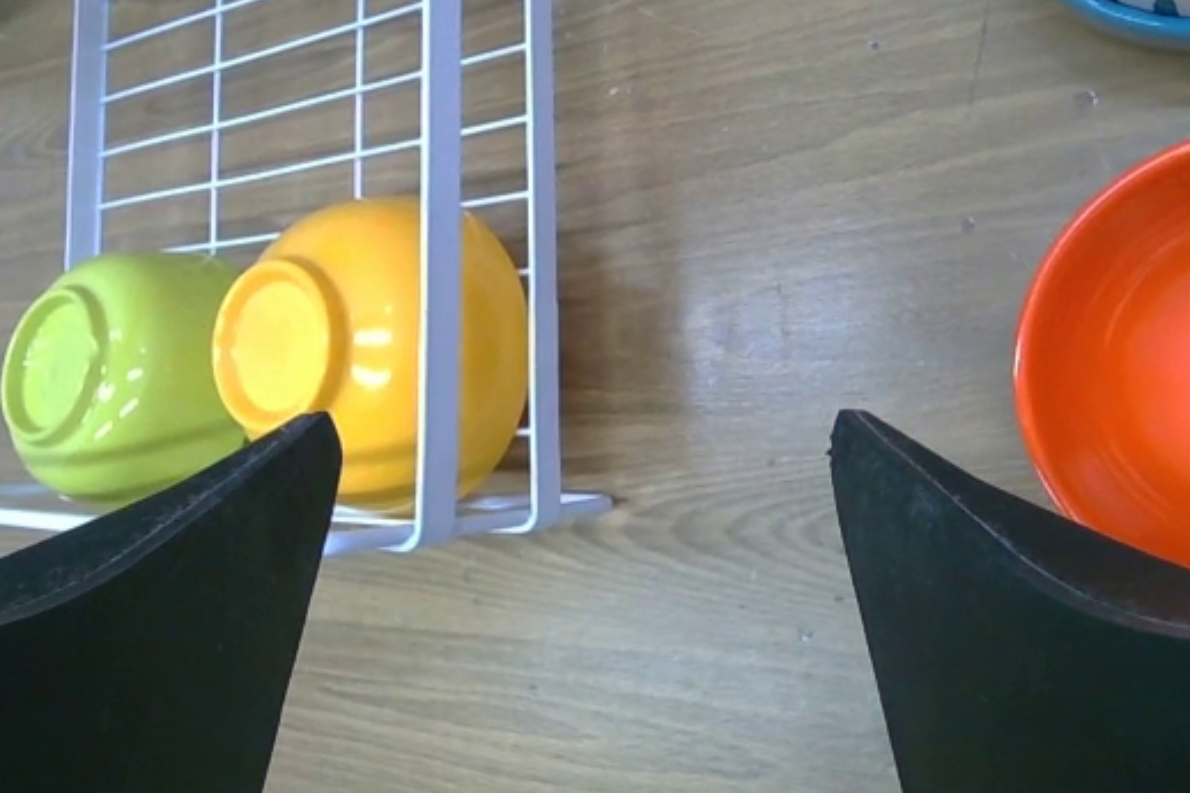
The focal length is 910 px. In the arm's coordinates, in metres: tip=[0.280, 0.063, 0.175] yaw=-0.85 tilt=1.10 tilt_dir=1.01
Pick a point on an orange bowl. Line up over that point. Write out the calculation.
Orange bowl: at (1179, 350)
Where the gripper would land: (847, 440)
Offset right in the image: about 0.093 m
Offset up in the image: about 0.021 m
Image right, in the arm's axes = (cos(yaw), sin(yaw)) = (cos(-0.85), sin(-0.85)) = (0.660, -0.751)
Image up, in the arm's axes = (-sin(yaw), cos(yaw)) = (0.751, 0.660)
Move = offset right * image right + offset up * image up = 0.093 * (0.660, -0.751) + 0.021 * (0.751, 0.660) = (0.077, -0.056) m
Target = tip + move = (0.280, 0.063) + (0.077, -0.056) = (0.357, 0.007) m
Length of the move = sqrt(0.077^2 + (-0.056)^2) = 0.095 m
Already lined up (within 0.02 m)? 0.095 >= 0.02, so no
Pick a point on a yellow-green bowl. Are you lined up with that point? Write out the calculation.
Yellow-green bowl: at (113, 412)
Where the gripper would land: (847, 440)
Offset right in the image: about -0.235 m
Offset up in the image: about 0.012 m
Image right, in the arm's axes = (cos(yaw), sin(yaw)) = (cos(-0.85), sin(-0.85)) = (0.660, -0.751)
Image up, in the arm's axes = (-sin(yaw), cos(yaw)) = (0.751, 0.660)
Move = offset right * image right + offset up * image up = -0.235 * (0.660, -0.751) + 0.012 * (0.751, 0.660) = (-0.146, 0.184) m
Target = tip + move = (0.280, 0.063) + (-0.146, 0.184) = (0.134, 0.247) m
Length of the move = sqrt((-0.146)^2 + 0.184^2) = 0.235 m
Lined up (within 0.02 m)? 0.235 >= 0.02, so no
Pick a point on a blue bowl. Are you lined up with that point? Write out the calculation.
Blue bowl: at (1133, 24)
Where the gripper would land: (847, 440)
Offset right in the image: about 0.089 m
Offset up in the image: about 0.099 m
Image right, in the arm's axes = (cos(yaw), sin(yaw)) = (cos(-0.85), sin(-0.85)) = (0.660, -0.751)
Image up, in the arm's axes = (-sin(yaw), cos(yaw)) = (0.751, 0.660)
Move = offset right * image right + offset up * image up = 0.089 * (0.660, -0.751) + 0.099 * (0.751, 0.660) = (0.133, -0.001) m
Target = tip + move = (0.280, 0.063) + (0.133, -0.001) = (0.413, 0.062) m
Length of the move = sqrt(0.133^2 + (-0.001)^2) = 0.133 m
Lined up (within 0.02 m)? 0.133 >= 0.02, so no
